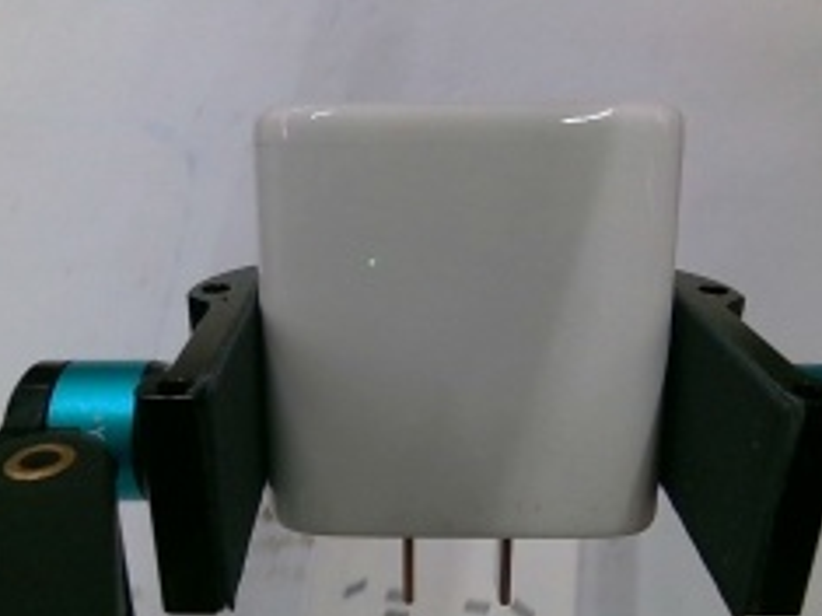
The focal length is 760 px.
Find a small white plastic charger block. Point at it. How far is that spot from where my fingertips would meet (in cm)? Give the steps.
Where the fingertips would meet: pixel (453, 369), depth: about 11.4 cm
Small white plastic charger block: pixel (466, 225), depth: about 8.9 cm
Forward = object depth - fingertip depth = 8.9 - 11.4 = -2.5 cm
Right of the fingertips: about 0.0 cm
Down from the fingertips: about -1.8 cm
Straight-line distance = sqrt(forward^2 + right^2 + down^2) = sqrt((-2.5)^2 + 0.0^2 + (-1.8)^2) = 3.1 cm
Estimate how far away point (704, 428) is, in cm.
8.8
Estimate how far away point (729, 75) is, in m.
0.346
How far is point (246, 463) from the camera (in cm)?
8.9
